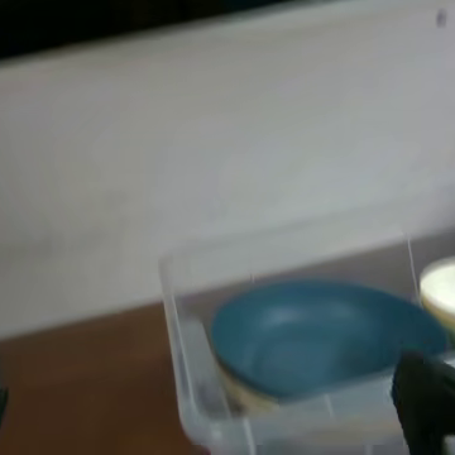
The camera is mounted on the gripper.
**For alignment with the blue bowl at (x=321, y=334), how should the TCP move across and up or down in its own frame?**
Right: 12.6 cm, then down: 22.0 cm.

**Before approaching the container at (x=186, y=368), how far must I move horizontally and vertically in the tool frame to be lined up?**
Left: 1.0 cm, then down: 11.9 cm.

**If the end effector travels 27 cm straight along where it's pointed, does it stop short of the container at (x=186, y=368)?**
No.

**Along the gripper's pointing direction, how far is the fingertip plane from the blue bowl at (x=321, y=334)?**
27.0 cm.

